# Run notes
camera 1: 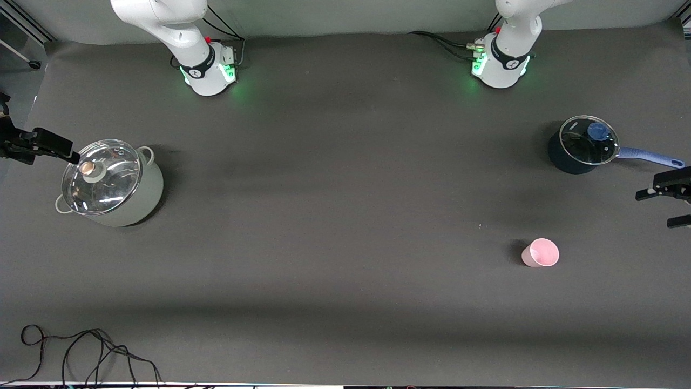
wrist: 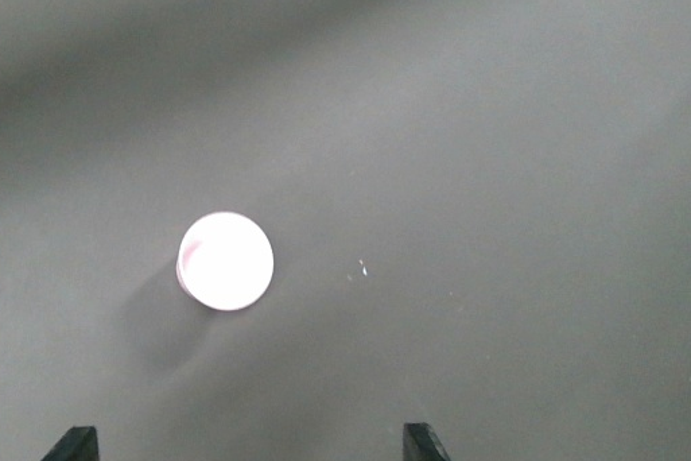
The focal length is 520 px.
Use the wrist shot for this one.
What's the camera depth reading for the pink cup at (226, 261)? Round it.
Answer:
approximately 17 in
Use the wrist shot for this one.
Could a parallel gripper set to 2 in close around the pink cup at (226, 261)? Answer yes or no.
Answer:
no
